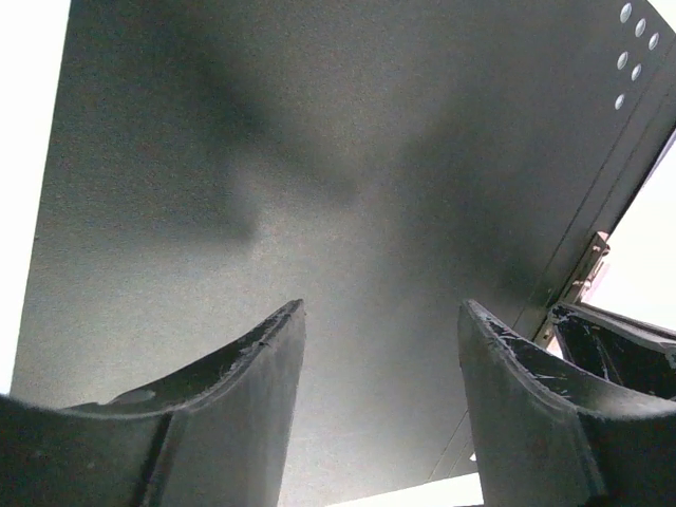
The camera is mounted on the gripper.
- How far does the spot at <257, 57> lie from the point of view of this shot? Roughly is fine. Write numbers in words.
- fourteen centimetres
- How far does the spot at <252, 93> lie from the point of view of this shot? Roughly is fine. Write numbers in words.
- fourteen centimetres
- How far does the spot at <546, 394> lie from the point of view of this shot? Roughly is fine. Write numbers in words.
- seven centimetres
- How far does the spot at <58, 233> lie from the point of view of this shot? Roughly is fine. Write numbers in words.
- fourteen centimetres
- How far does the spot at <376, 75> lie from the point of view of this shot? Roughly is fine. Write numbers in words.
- fifteen centimetres
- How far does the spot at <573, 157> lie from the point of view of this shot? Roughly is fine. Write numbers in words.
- twenty-two centimetres
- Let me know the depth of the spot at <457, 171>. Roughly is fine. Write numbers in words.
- nineteen centimetres
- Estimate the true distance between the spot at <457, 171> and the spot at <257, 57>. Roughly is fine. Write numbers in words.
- nine centimetres
